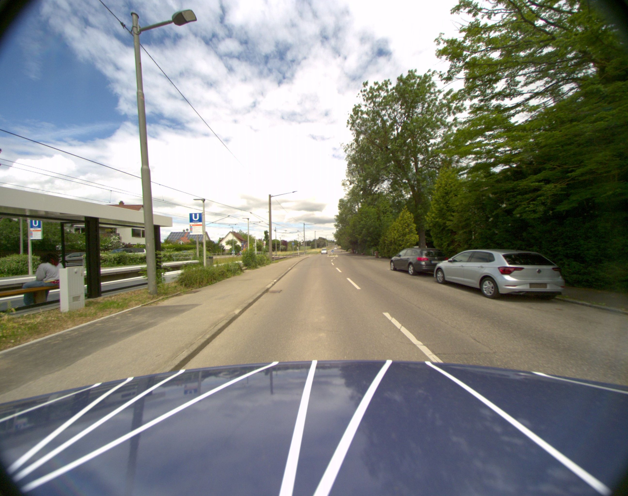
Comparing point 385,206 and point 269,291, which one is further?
point 385,206

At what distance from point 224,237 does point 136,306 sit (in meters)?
76.7

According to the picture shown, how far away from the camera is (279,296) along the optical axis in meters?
8.12

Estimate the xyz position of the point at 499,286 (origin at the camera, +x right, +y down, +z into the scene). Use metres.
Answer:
(5.03, 0.99, 6.02)

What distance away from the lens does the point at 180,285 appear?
8.92 meters

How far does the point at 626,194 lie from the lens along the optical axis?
577cm

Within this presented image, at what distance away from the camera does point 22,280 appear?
38.6 feet

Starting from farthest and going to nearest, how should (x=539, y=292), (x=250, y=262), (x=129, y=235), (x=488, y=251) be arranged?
(x=129, y=235) > (x=250, y=262) > (x=488, y=251) > (x=539, y=292)

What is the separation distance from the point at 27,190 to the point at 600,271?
5564 cm

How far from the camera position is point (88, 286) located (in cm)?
629

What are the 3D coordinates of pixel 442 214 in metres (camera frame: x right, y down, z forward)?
(8.90, -2.54, 15.49)

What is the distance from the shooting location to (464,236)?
41.9 ft

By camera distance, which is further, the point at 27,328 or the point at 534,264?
the point at 534,264

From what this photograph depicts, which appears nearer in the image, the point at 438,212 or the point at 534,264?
the point at 534,264

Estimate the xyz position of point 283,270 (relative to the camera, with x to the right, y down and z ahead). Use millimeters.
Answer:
(-2385, 1480, 16574)

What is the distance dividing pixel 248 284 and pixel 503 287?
30.9ft

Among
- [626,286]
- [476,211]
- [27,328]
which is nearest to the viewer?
[27,328]

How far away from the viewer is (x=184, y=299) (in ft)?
25.2

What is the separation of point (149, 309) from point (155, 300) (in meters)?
0.60

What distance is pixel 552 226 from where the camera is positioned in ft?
25.7

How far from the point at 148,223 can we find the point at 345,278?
8.69m

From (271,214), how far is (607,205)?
88.5 feet

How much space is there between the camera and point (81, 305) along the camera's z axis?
5.56 m
